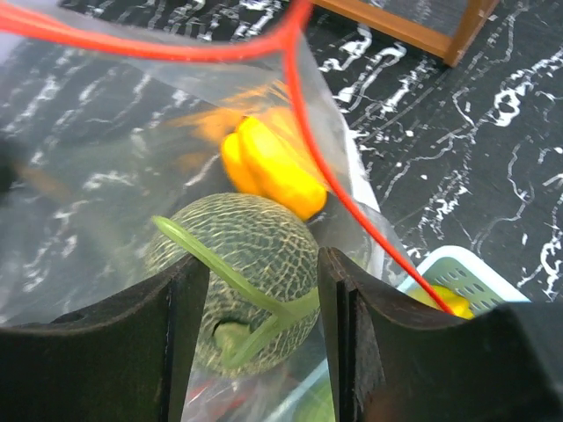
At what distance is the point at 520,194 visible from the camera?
31.8 centimetres

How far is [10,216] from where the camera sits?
15.61 inches

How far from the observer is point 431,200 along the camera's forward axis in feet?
1.078

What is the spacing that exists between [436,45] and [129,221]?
367 millimetres

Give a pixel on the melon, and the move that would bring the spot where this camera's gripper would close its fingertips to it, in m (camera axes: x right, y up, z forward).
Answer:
(255, 237), offset (-0.006, 0.004, 0.038)

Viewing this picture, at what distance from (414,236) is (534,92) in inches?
7.60

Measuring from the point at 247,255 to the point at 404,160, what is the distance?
22.7 cm

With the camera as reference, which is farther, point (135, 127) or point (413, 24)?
point (135, 127)

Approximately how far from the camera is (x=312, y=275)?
192 millimetres

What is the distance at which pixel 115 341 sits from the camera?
0.064m

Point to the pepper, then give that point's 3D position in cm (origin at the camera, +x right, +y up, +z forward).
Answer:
(268,167), at (-1.0, 3.3, 24.7)

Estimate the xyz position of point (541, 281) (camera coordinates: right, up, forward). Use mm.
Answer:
(224, -58, 295)

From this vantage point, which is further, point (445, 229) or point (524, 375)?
point (445, 229)

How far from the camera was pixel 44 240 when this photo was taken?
38.1cm

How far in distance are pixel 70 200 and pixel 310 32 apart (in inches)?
13.24

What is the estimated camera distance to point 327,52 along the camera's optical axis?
391mm

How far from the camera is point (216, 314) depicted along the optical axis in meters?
0.171

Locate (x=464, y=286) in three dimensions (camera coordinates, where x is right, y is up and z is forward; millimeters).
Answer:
(134, -53, 254)

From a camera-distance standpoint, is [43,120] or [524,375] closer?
[524,375]
